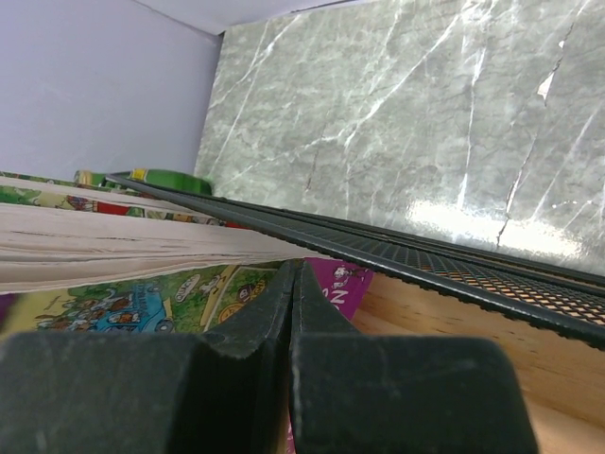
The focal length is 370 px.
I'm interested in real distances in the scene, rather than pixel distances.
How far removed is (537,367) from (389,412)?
133mm

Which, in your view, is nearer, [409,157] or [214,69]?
[409,157]

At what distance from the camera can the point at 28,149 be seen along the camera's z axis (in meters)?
0.509

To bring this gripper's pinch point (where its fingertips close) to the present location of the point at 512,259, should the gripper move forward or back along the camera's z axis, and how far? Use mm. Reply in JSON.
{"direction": "forward", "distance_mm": 134}

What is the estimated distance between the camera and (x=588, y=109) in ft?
0.868

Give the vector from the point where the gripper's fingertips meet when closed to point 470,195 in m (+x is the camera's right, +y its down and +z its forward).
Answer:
(0.143, -0.044, 0.168)

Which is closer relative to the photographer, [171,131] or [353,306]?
[353,306]

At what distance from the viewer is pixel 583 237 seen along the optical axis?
0.261m

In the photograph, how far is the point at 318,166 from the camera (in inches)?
17.43

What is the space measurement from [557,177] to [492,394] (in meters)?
0.302

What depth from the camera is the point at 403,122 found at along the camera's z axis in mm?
369

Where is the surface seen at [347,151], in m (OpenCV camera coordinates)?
(0.042, -0.082, 0.414)

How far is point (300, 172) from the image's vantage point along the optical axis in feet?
1.519

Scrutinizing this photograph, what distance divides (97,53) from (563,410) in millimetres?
649

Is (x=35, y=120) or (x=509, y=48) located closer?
(x=509, y=48)

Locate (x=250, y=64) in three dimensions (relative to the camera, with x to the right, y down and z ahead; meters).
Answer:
(-0.088, -0.240, 0.553)

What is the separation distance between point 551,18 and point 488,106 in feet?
0.247

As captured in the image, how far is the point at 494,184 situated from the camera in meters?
0.305

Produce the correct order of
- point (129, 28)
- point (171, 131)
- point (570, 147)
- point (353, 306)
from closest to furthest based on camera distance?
point (353, 306) < point (570, 147) < point (129, 28) < point (171, 131)

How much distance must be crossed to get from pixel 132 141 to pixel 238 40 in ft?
0.771

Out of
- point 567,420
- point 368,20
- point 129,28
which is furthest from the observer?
point 129,28

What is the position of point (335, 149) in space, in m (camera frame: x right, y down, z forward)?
(0.029, -0.086, 0.427)

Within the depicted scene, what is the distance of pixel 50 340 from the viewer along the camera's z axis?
0.110ft

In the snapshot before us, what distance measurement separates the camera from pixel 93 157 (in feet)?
1.856

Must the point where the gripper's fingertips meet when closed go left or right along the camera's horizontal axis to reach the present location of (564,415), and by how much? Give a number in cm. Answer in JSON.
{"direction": "right", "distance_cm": 9.3}

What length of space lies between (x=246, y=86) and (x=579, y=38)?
16.47 inches

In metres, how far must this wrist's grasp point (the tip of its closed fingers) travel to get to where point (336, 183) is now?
0.282
